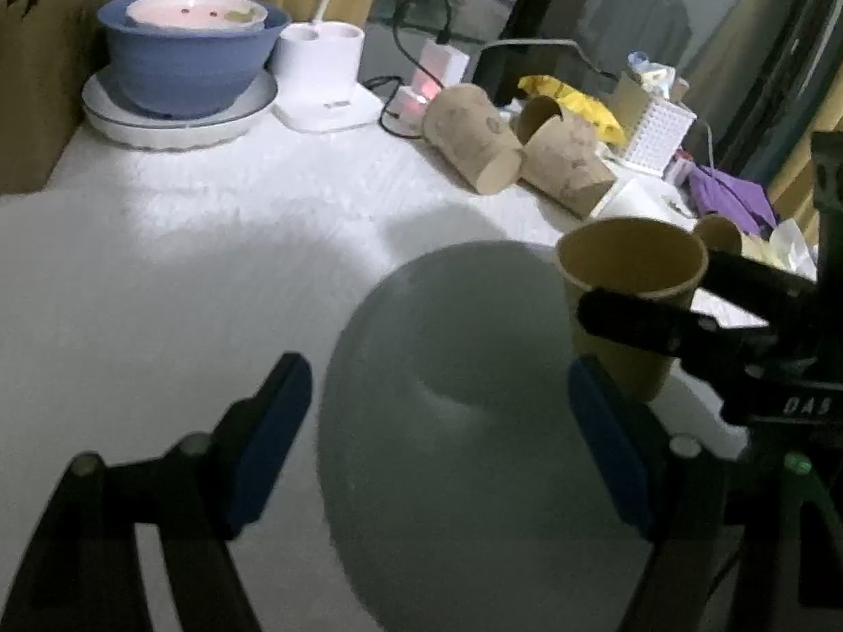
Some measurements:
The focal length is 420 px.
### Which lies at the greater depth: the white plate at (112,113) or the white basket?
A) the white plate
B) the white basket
B

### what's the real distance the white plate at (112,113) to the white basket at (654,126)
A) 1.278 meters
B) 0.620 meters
B

